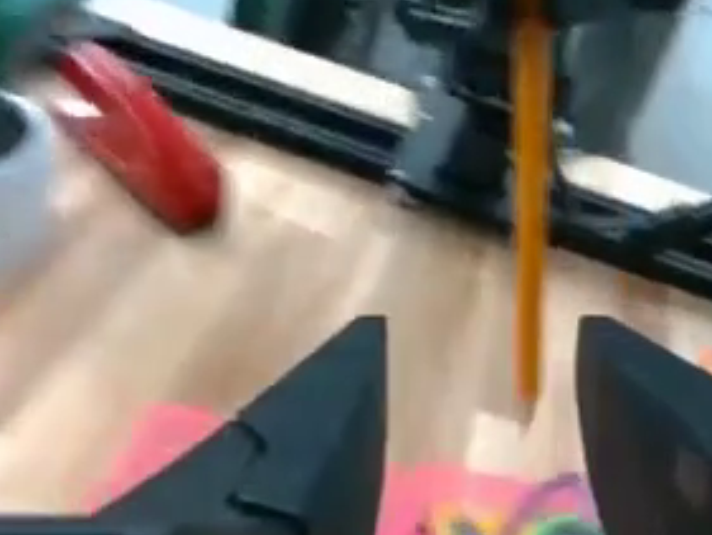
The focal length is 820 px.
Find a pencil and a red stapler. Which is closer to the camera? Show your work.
Pencil: at (530, 19), depth ≈ 24.5 cm
Red stapler: at (130, 133), depth ≈ 57.2 cm
Depths: 24.5 < 57.2
Closer: pencil
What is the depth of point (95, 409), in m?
0.43
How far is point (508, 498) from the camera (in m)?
0.45
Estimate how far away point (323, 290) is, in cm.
55.1
